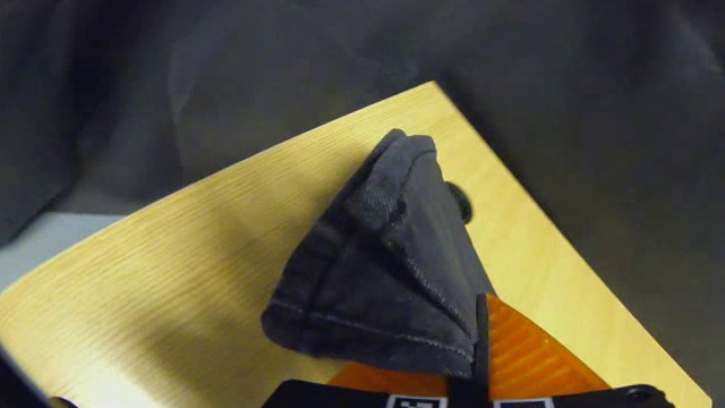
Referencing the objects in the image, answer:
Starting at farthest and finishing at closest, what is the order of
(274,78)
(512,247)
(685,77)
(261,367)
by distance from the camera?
(274,78), (512,247), (685,77), (261,367)

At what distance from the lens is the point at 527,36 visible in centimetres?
36.0

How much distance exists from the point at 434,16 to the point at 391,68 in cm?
11.6

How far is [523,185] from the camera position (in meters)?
0.480

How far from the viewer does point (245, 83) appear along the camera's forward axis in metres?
0.574

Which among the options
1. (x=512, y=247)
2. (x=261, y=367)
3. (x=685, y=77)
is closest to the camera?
(x=261, y=367)

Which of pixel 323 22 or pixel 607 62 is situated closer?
pixel 607 62

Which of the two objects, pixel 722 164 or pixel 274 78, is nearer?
pixel 722 164

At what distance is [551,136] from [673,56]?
0.199 m

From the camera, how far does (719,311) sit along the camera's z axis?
1.139 feet

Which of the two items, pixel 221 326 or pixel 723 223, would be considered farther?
pixel 723 223

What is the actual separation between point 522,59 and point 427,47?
0.458 feet

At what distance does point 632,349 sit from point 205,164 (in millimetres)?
890

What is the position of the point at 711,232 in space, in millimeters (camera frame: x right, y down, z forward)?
(442, 70, 311)

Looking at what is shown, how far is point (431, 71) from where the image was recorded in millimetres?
478

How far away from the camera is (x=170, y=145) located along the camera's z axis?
2.331 feet

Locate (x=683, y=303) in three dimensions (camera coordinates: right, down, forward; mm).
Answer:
(479, 213, 391)

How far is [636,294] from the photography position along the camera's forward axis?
446mm

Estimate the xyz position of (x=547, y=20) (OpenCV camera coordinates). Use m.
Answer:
(0.206, -0.243, 0.331)

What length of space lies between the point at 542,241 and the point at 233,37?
58.6 cm

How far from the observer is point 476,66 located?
1.408 feet

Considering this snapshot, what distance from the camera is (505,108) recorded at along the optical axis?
0.434m

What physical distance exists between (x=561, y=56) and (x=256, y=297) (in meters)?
0.421
